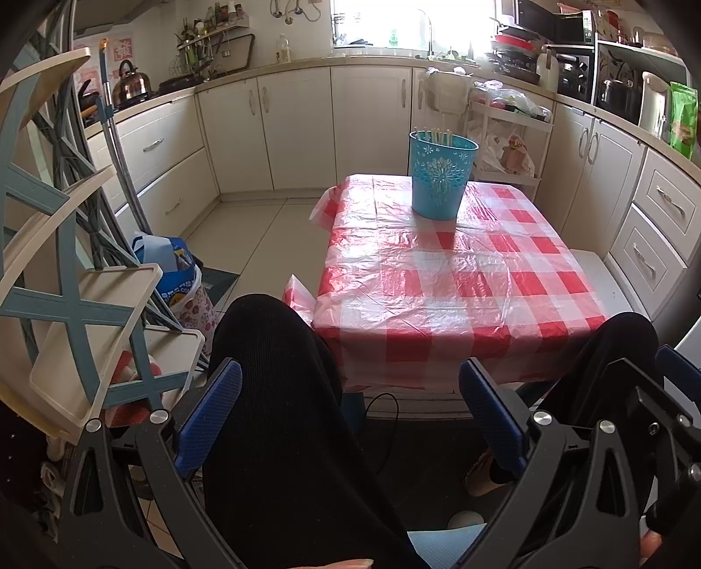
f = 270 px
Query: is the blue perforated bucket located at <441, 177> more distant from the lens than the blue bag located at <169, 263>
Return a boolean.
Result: false
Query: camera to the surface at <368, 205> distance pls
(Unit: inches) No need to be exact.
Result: about 22 in
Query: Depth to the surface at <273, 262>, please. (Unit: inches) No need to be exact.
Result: about 44 in
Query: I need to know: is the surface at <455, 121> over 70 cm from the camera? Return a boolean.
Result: true
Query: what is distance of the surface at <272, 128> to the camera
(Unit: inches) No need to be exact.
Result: about 47 in
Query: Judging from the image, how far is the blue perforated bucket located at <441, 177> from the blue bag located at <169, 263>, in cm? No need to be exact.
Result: about 70 cm
